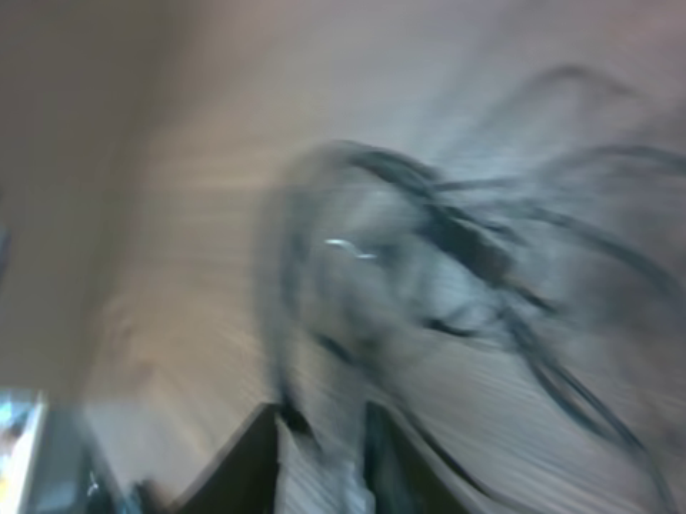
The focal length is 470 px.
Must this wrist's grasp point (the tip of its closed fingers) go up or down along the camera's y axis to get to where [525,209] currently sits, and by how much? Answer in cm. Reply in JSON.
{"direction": "up", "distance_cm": 5.9}

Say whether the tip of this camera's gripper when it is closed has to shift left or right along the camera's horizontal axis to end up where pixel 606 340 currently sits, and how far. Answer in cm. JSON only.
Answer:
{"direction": "right", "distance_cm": 11.4}

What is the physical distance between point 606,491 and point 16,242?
86.9 centimetres

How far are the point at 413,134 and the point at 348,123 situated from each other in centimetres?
7.6

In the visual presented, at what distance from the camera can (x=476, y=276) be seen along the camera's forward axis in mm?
250

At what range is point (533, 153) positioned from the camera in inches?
9.37

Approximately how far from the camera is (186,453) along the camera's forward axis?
0.471 metres

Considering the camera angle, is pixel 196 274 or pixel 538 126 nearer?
pixel 538 126

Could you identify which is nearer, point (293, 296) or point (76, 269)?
point (293, 296)

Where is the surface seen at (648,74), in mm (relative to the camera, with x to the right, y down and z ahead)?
(132, -79, 204)

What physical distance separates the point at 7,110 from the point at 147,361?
0.486m

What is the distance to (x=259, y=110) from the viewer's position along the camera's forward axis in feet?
1.599

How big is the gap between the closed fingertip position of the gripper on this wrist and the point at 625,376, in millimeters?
151

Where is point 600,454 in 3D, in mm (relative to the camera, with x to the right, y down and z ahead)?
(104, 80, 190)

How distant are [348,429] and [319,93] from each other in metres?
0.276

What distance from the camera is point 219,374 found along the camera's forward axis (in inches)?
17.54

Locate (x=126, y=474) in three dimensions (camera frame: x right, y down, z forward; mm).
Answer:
(-281, 282, 587)

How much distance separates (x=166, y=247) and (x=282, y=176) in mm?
282

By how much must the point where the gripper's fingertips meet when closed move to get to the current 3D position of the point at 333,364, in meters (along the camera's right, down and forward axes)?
(-0.003, 0.040, 0.228)

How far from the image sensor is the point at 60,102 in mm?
766

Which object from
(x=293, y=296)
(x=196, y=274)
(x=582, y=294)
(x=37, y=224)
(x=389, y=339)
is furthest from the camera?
(x=37, y=224)

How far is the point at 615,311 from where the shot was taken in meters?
0.196

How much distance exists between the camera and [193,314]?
0.519 meters

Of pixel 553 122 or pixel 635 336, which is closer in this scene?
pixel 635 336

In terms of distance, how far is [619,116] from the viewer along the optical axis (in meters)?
0.209

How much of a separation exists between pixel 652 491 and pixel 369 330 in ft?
0.545

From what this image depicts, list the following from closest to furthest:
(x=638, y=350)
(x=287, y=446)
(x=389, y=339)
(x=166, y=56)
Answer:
1. (x=638, y=350)
2. (x=389, y=339)
3. (x=287, y=446)
4. (x=166, y=56)
